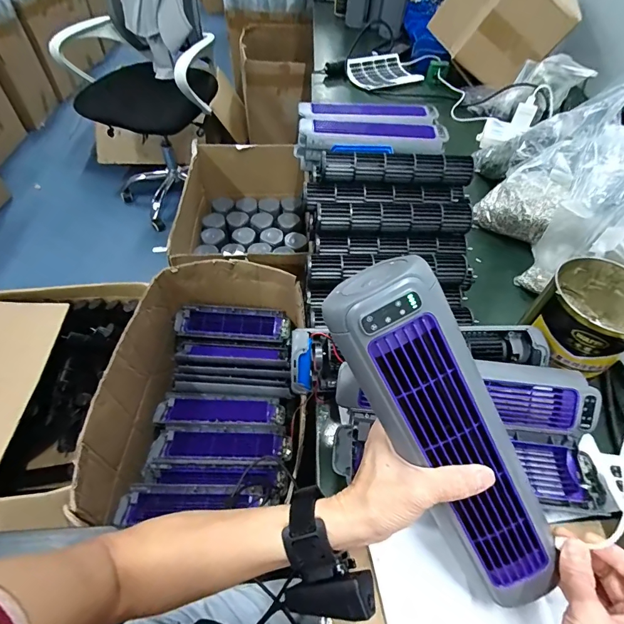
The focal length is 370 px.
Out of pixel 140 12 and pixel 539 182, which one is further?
pixel 140 12

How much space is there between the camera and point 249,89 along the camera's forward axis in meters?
1.577

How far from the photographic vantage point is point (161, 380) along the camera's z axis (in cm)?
89.3

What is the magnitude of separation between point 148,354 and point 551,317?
76.0cm

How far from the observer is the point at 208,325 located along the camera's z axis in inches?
36.20

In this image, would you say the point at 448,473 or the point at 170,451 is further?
the point at 170,451

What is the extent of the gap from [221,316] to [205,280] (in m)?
0.100

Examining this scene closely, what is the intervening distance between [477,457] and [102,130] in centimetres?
174.5

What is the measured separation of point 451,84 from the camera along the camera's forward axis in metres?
1.024

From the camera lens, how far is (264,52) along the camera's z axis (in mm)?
1650

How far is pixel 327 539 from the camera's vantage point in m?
0.288

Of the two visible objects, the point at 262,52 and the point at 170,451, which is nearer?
the point at 170,451

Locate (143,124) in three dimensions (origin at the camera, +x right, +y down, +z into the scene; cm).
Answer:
(-57.2, -63.6, 126.9)

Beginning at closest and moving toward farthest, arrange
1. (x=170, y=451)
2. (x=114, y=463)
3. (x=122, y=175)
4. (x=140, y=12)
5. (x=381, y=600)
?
(x=381, y=600) → (x=114, y=463) → (x=170, y=451) → (x=140, y=12) → (x=122, y=175)

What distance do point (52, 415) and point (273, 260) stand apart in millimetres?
741

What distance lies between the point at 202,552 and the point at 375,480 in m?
0.149

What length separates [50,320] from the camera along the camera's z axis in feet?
3.112

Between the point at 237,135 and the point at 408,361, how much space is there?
181.2cm

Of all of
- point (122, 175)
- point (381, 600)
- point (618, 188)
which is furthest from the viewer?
point (122, 175)

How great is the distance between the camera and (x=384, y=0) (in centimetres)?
117.4

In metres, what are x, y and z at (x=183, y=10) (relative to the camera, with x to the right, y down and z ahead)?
(-0.429, -1.008, 1.254)

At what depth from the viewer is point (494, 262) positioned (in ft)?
2.056

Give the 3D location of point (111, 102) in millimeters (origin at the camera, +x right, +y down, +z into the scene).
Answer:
(-665, -696, 1244)
